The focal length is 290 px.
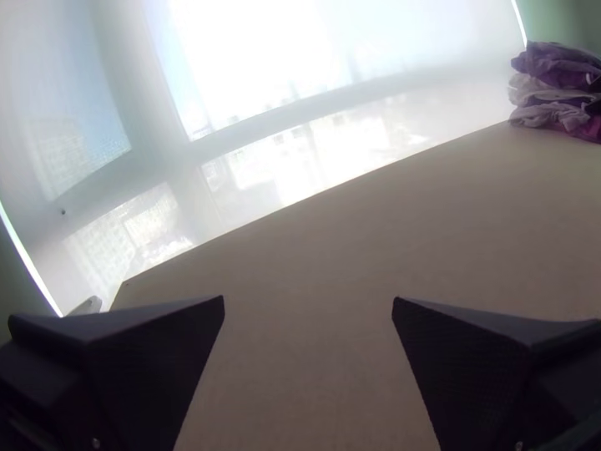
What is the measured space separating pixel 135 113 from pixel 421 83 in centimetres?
74.8

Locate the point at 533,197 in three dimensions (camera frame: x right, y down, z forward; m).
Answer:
(0.314, -0.040, 0.294)

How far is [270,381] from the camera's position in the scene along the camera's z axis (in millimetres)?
209

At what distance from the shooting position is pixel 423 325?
0.268 ft

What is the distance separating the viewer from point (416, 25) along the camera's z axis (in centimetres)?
63.0

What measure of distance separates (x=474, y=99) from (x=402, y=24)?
34.3 cm

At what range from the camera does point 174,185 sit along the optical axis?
625 mm

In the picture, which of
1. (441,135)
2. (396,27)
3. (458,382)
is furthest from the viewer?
(441,135)

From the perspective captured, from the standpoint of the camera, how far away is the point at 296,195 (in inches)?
27.89

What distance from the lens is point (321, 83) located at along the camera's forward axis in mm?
638

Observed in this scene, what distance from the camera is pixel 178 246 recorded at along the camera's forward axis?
668 millimetres

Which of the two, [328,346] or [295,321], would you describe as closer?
[328,346]

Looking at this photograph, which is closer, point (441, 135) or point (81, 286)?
point (81, 286)

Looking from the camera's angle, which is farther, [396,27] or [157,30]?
[396,27]

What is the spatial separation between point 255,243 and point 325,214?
121 millimetres

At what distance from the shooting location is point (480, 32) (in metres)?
0.67

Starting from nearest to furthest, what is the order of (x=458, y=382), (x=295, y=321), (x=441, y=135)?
(x=458, y=382) < (x=295, y=321) < (x=441, y=135)

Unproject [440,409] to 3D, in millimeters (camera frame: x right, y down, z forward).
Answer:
(43, 57, 68)

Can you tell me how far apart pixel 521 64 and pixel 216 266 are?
859 millimetres

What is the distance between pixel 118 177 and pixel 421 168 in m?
0.67

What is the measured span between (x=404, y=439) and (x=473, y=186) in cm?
37.2

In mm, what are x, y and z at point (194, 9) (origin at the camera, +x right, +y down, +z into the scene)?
(-252, -507, 502)

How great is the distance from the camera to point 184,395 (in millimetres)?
73
